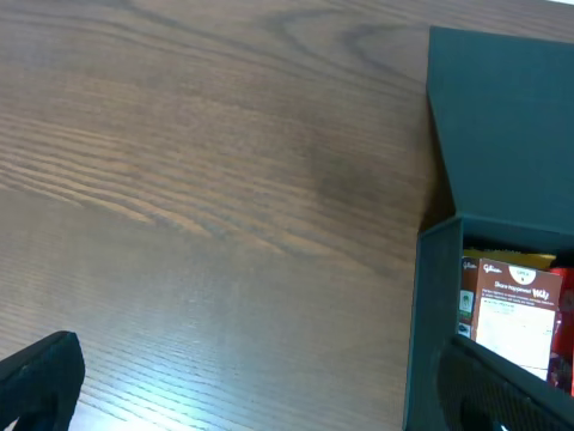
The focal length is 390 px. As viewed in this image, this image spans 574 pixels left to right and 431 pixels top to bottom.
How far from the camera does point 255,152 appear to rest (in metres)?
0.403

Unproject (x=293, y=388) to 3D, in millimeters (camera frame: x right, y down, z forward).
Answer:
(5, 156, 352)

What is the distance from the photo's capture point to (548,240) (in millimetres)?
334

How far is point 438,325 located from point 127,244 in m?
0.290

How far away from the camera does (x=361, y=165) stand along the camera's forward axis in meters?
0.405

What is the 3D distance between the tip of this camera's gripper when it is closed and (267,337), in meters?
0.278

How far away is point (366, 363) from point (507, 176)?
0.666 ft

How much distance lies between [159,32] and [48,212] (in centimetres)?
23.4

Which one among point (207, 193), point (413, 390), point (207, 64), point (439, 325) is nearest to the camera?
point (439, 325)

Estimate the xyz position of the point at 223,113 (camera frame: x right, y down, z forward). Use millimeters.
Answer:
(-69, -110, 412)

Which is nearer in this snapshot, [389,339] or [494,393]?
[494,393]

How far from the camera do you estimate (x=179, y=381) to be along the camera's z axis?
348 mm

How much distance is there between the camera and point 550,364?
1.033 ft

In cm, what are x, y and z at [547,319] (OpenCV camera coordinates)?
(20.0, 8.0, 31.4)

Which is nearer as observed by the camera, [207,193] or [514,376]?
[514,376]

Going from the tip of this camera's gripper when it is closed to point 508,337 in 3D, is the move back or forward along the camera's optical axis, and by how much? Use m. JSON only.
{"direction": "forward", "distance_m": 0.208}

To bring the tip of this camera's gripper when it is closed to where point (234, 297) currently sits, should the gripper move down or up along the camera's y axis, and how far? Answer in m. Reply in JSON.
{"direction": "down", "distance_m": 0.044}

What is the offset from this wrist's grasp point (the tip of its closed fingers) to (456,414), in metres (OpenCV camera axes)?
(0.046, 0.011, -0.005)

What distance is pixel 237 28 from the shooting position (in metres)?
0.437

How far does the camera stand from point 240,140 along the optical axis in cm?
40.5

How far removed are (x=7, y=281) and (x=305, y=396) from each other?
1.009 ft

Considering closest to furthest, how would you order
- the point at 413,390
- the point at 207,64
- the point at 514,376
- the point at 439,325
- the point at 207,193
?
the point at 514,376 → the point at 439,325 → the point at 413,390 → the point at 207,193 → the point at 207,64

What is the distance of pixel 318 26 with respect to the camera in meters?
0.442

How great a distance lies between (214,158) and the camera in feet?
1.310

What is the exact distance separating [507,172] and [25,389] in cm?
36.8

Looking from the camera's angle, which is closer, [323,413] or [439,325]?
[439,325]

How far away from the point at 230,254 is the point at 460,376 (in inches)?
11.97
